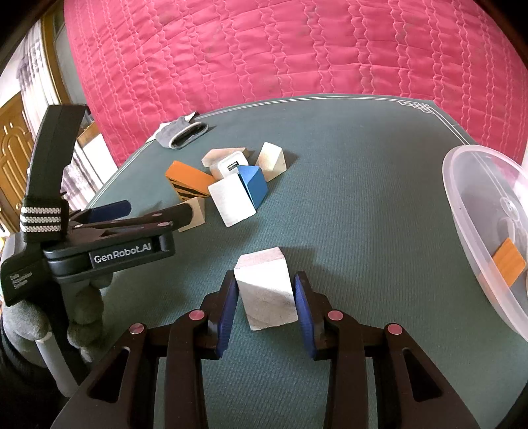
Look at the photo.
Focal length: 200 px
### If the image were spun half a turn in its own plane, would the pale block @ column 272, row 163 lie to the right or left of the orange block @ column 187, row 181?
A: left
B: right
A

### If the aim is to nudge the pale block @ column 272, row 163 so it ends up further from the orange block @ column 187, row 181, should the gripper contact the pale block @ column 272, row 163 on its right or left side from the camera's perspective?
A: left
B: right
A

